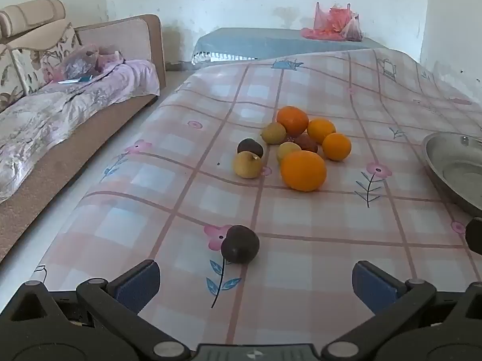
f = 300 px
If the image were mirrored left to right before planning, on which side, left or right, would the cloth at (166, 202) appear? Answer in JSON.
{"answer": "right"}
In a per-half count of items, which half's total, right or left, does the cloth at (166, 202) add to? Answer in JSON.
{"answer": "left"}
